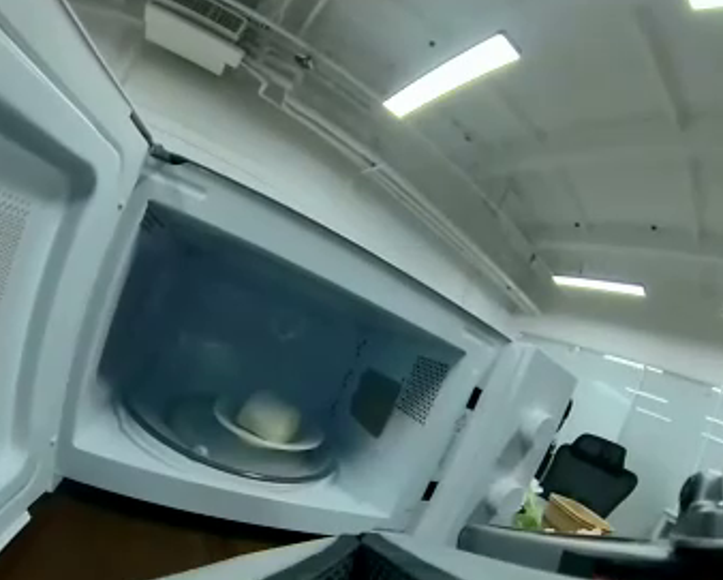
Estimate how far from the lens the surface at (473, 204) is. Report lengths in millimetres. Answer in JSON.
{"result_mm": 4234}
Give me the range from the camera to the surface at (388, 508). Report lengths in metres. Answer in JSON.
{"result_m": 0.267}
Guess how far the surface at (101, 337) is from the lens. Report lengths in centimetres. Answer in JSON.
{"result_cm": 19.0}
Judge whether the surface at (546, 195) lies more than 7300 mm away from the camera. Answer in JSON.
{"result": false}
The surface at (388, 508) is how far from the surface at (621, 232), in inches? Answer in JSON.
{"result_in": 199.3}
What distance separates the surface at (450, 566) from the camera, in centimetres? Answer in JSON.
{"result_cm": 6.5}
